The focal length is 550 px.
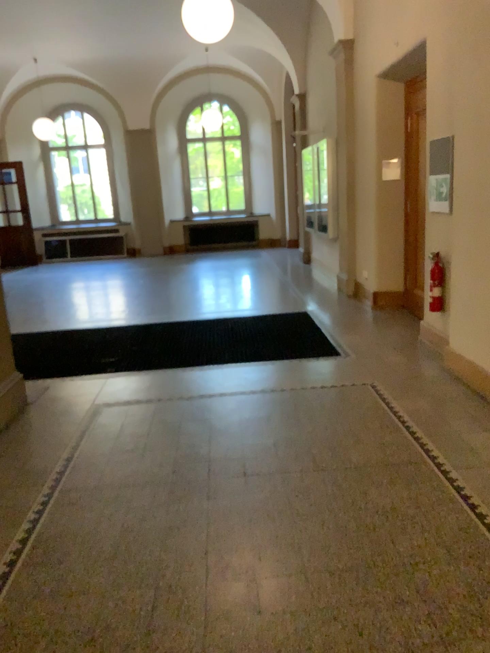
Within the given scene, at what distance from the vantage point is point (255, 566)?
2.25 metres

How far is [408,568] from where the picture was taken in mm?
2178

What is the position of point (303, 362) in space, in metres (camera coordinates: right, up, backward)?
(0.52, -0.37, -4.78)

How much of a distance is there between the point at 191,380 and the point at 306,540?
7.59 feet

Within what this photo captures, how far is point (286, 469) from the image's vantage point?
301cm

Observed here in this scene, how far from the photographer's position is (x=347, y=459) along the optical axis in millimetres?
3078

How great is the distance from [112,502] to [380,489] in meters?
1.35

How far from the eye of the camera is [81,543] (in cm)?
246

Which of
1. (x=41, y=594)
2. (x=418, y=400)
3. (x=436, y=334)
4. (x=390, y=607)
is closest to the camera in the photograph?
(x=390, y=607)

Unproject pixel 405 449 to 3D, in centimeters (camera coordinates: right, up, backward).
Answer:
(93, -74, -315)

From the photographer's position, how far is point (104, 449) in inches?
134

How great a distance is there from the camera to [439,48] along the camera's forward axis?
12.8 feet

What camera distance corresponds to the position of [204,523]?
8.42 ft

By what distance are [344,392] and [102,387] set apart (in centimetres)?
194

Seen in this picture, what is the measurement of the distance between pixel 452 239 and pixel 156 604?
3.26m

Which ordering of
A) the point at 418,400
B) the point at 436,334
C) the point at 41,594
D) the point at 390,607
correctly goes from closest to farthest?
the point at 390,607 → the point at 41,594 → the point at 418,400 → the point at 436,334

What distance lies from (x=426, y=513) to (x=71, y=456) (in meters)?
2.04

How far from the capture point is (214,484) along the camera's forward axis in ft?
9.50

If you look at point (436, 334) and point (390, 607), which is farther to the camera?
point (436, 334)

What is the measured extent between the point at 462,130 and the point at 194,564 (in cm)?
323

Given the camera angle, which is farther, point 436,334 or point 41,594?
point 436,334

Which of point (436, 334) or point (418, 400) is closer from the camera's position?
point (418, 400)

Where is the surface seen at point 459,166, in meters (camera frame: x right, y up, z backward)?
(1.51, 1.08, -3.86)
